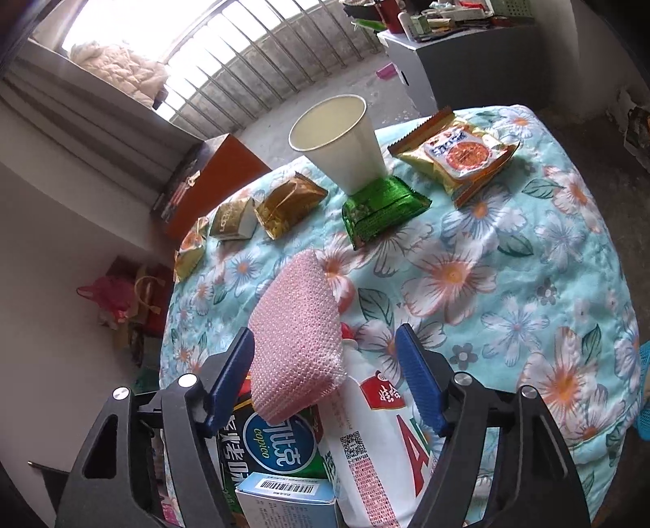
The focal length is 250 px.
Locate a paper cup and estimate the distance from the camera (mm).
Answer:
(341, 138), 172 mm

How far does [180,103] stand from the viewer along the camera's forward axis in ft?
5.185

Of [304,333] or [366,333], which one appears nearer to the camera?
[304,333]

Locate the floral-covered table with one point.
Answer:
(549, 284)

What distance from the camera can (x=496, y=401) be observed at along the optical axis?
60 millimetres

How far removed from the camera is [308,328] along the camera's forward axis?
12.8 centimetres

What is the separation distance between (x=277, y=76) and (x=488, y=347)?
2198 mm

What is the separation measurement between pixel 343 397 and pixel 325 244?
14.7 centimetres

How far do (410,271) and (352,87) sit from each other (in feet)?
5.324

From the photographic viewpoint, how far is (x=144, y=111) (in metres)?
0.747

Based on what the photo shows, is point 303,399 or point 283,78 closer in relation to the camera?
point 303,399

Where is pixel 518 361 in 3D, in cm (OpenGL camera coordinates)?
(12.3, -5.9, -11.4)

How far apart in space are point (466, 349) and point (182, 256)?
40.5cm

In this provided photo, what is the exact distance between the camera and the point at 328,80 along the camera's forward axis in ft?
5.039

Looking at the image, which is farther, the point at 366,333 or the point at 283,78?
the point at 283,78

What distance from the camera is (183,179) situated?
918mm

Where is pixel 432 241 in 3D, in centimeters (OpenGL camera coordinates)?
(8.3, 2.0, -17.5)

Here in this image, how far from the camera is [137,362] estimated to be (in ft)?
3.441

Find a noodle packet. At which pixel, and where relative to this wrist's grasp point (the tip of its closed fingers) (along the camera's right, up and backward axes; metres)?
(459,154), offset (0.120, 0.136, -0.051)

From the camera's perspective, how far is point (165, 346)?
1.148 feet
